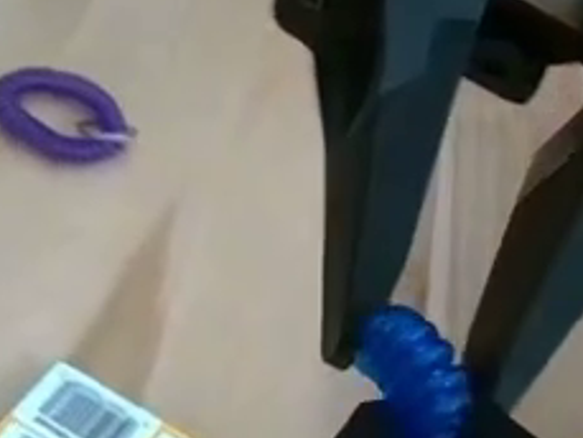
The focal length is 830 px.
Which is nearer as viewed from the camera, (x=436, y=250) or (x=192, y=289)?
(x=192, y=289)

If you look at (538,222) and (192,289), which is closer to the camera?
(538,222)

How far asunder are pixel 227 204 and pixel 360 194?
0.741 ft

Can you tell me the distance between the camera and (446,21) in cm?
12.2

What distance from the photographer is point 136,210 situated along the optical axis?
0.331 meters

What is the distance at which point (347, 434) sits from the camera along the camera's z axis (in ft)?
0.301

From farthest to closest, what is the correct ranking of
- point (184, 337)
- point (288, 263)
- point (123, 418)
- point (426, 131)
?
1. point (288, 263)
2. point (184, 337)
3. point (123, 418)
4. point (426, 131)

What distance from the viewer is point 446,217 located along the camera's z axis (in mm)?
350

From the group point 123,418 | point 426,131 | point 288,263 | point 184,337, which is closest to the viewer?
point 426,131

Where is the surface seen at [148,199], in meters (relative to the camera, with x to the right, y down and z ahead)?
(-0.056, -0.007, 0.335)

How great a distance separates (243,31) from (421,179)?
12.17 inches

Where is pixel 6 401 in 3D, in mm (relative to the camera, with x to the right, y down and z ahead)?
(-92, 59, 272)

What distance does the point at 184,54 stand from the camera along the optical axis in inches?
15.58

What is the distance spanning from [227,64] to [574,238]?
0.294 meters

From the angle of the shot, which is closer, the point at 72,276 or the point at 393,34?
the point at 393,34

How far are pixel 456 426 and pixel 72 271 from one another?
23.6cm

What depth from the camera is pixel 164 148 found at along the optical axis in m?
0.354

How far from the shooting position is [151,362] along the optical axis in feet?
0.944

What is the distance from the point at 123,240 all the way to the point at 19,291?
42 mm

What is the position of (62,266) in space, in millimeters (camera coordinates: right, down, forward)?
(-83, 18, 310)

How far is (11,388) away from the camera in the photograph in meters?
0.276

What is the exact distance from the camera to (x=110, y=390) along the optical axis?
26.7 centimetres

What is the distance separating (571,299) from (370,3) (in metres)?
0.053
